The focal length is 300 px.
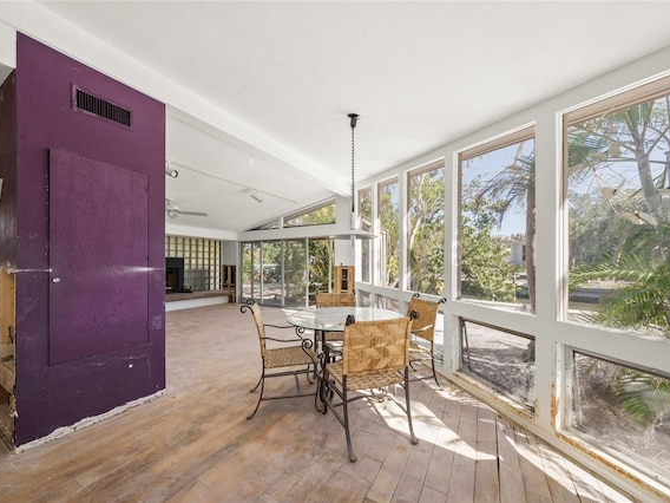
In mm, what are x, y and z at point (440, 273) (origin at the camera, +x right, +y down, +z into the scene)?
(1304, 268, 3607)

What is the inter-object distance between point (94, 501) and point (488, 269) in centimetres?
337

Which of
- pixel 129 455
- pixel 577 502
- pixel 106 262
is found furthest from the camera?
pixel 106 262

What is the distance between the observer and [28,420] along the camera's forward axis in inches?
77.3

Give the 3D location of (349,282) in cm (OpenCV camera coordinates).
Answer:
(30, 61, 578)

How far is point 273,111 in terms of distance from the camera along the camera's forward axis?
2.98 m

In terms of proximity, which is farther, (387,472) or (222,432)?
(222,432)

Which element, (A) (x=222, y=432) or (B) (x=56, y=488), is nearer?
(B) (x=56, y=488)

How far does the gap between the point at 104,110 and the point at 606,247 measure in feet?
12.6

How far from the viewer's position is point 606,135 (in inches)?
82.1

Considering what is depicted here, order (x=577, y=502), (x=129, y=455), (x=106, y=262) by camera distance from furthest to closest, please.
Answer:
1. (x=106, y=262)
2. (x=129, y=455)
3. (x=577, y=502)

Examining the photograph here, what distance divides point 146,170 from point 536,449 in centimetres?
379

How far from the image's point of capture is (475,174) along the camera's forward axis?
317 centimetres

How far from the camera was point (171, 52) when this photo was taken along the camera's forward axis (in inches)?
86.5

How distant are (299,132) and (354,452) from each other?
3145 mm

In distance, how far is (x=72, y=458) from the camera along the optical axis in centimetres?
190

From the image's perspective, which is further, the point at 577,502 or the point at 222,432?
the point at 222,432

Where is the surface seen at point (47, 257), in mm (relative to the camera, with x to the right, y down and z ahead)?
(-1924, 44, 2031)

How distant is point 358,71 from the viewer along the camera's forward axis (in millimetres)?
2237

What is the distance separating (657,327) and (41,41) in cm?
430

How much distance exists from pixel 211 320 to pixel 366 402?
468 centimetres

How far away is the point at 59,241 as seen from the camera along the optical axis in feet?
6.83

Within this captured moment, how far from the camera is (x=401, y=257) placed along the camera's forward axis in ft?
14.1
